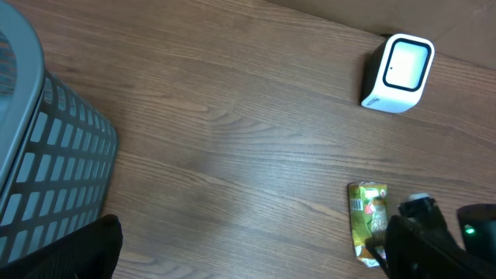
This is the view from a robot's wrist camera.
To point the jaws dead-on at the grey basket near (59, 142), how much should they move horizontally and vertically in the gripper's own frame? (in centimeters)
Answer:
left by 19.3 cm; down by 4.2 cm
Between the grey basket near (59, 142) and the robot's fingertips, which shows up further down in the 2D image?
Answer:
the robot's fingertips
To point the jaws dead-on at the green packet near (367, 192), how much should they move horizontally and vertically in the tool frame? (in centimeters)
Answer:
right by 20.9 cm; down by 20.6 cm
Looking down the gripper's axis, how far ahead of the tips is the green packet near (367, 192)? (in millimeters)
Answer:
288 mm
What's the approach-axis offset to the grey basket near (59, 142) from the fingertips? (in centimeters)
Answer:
15.5 cm
